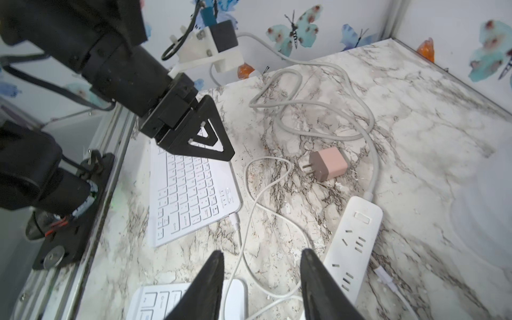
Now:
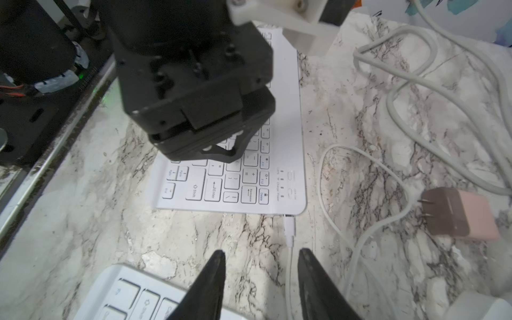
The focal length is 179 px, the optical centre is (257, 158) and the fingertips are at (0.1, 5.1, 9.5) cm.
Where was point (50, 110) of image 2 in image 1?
[83, 223]
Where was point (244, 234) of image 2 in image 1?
[210, 236]
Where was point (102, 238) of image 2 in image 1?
[129, 279]
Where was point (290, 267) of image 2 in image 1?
[240, 241]
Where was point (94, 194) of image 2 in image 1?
[119, 257]
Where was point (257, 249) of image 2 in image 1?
[219, 241]
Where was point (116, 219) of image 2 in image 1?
[135, 264]
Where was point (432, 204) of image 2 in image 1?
[313, 165]
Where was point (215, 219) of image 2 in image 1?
[191, 237]
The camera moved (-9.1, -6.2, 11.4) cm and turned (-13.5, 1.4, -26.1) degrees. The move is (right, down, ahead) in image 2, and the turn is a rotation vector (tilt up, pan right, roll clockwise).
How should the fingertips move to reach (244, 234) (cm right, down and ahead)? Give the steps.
Same point in image 1: (210, 236)
Lens distortion: small
Corrected for the turn = (210, 236) rotated by (13.5, -1.4, 26.1) degrees = (189, 164)
Parallax in y = 164 − 234 = -70 px
Pixels from centre = 164 − 158 = 6 px
Depth = (focal length × move down − pixels from centre × move ahead) / parallax = (179 × (-6.2) − 6 × 11.4) / (-70) = (-1109.8 − 68.4) / (-70) = -1178.2 / (-70) = 16.8 cm
Right of the camera ≈ -1.2 cm
Down from the camera ≈ 6.6 cm
From the fingertips = (right, down, depth) − fingertips = (-1.2, 6.6, 16.8) − (0.1, 5.1, 9.5) = (-1.3, 1.5, 7.3) cm
Would closing now pinch that exact spot? no
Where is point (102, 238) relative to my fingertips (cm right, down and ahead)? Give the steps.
Same point in image 1: (129, 279)
Lens distortion: small, but non-square pixels can throw off triangulation
Depth ≈ 15.4 cm
Right of the camera ≈ -13.4 cm
Down from the camera ≈ 6.4 cm
From the fingertips = (right, down, depth) − fingertips = (-13.4, 6.4, 15.4) − (0.1, 5.1, 9.5) = (-13.5, 1.3, 5.9) cm
Would closing now pinch that exact spot? no
